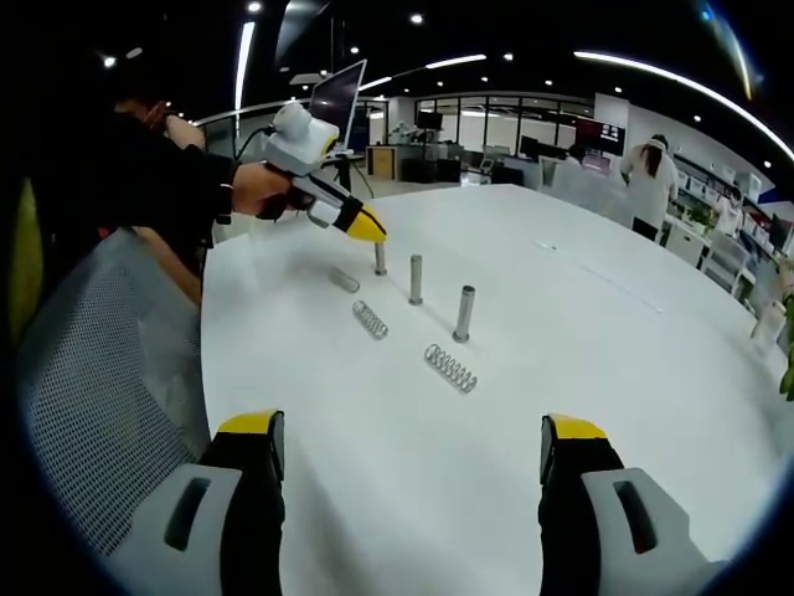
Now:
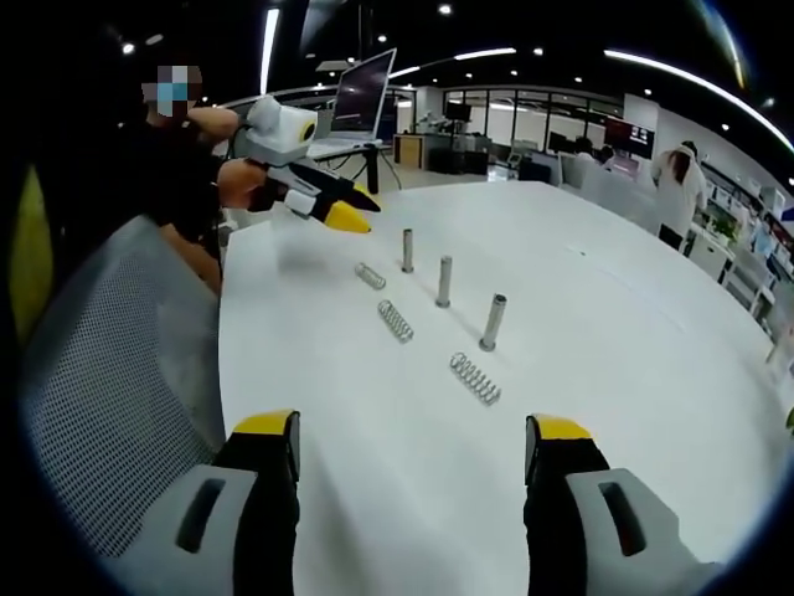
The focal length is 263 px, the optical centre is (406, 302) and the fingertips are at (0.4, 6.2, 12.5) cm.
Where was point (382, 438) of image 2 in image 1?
[362, 431]
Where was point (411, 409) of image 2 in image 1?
[388, 400]
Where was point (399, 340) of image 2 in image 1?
[373, 337]
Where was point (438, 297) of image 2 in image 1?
[410, 295]
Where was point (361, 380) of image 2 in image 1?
[339, 377]
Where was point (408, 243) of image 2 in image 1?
[380, 248]
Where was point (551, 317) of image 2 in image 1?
[524, 308]
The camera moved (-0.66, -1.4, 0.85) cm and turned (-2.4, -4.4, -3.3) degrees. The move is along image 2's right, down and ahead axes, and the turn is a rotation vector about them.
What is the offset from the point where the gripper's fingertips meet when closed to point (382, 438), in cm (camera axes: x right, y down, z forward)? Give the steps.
Match in image 1: (362, 431)
Lens distortion: too large to triangulate
Depth ≈ 17.3 cm
Right of the camera ≈ -1.7 cm
Down from the camera ≈ 10.0 cm
From the fingertips = (right, down, depth) − fingertips = (-1.7, 10.0, 17.3) − (0.4, 6.2, 12.5) = (-2.1, 3.8, 4.8) cm
Between the fingers? no
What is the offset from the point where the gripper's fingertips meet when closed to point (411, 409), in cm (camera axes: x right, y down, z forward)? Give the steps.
Match in image 1: (388, 400)
Lens distortion: too large to triangulate
Depth ≈ 19.3 cm
Right of the camera ≈ 0.4 cm
Down from the camera ≈ 8.3 cm
From the fingertips = (right, down, depth) − fingertips = (0.4, 8.3, 19.3) − (0.4, 6.2, 12.5) = (0.0, 2.1, 6.8) cm
Between the fingers? no
